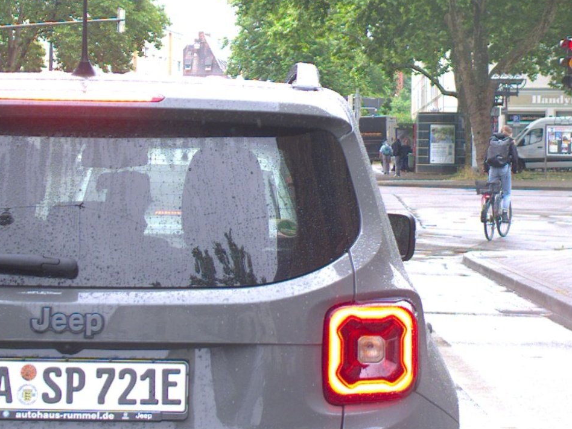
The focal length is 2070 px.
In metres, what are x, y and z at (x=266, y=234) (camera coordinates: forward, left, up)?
(4.36, 0.04, -0.04)

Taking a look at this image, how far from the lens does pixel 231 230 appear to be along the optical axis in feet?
14.5

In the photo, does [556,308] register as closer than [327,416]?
No

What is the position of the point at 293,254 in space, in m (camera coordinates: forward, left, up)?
(4.50, -0.02, -0.09)

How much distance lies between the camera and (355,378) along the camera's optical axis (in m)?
4.55

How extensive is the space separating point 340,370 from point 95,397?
20.8 inches

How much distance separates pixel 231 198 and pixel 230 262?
0.54ft

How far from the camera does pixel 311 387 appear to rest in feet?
14.6

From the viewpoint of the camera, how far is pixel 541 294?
2129 centimetres

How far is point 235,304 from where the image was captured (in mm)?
4339

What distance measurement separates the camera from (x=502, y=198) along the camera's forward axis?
3271 centimetres

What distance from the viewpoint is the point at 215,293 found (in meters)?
4.43

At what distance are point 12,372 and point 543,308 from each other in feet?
51.7

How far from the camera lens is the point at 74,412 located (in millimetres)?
4378

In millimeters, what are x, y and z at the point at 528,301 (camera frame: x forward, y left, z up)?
(20479, -2399, -853)

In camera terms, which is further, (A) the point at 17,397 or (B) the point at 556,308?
(B) the point at 556,308

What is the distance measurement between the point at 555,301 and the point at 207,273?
16.2 metres

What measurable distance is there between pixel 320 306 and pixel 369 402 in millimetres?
242

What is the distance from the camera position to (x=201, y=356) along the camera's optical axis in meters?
4.39

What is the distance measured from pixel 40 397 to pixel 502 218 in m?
29.0
